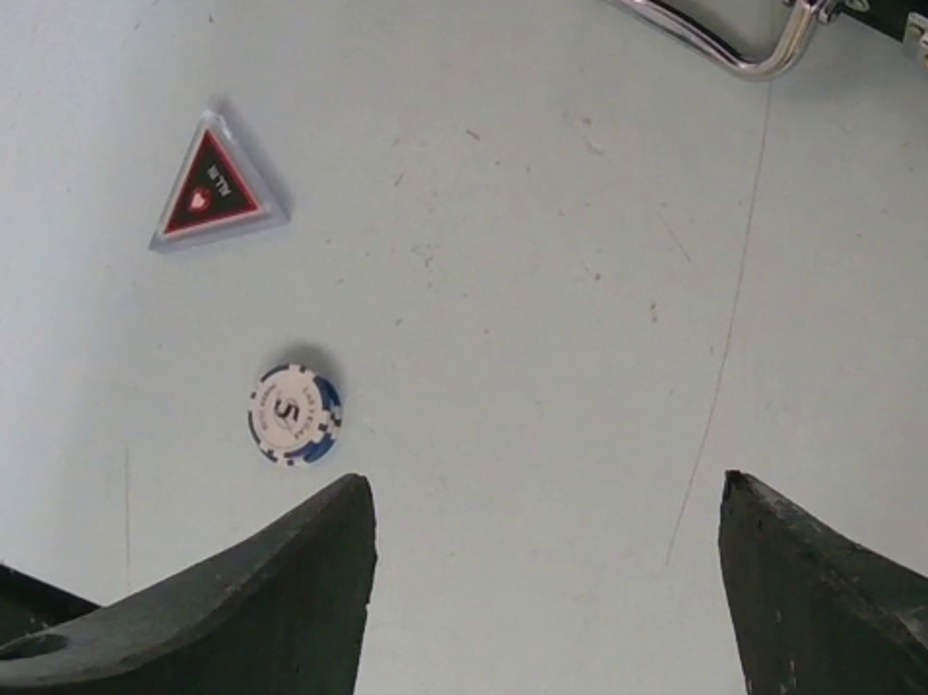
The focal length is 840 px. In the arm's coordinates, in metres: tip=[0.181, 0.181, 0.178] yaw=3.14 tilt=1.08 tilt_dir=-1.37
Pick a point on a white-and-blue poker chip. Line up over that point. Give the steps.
White-and-blue poker chip: pixel (292, 400)
Going straight down, the gripper lands at: (709, 509)
Gap right in the picture ≈ -0.172 m
Gap up in the picture ≈ 0.046 m
Picture right, in the arm's axes = (cos(yaw), sin(yaw)) = (cos(3.14), sin(3.14)) = (-1.000, 0.002)
Picture up, in the arm's axes = (-sin(yaw), cos(yaw)) = (-0.002, -1.000)
Move = gap right * picture right + gap up * picture up = -0.172 * (-1.000, 0.002) + 0.046 * (-0.002, -1.000) = (0.172, -0.046) m
New position = tip + move = (0.181, 0.181) + (0.172, -0.046) = (0.353, 0.135) m
Length of the move = sqrt(0.172^2 + (-0.046)^2) = 0.178 m
Lined up already (within 0.02 m)? 0.178 >= 0.02, so no
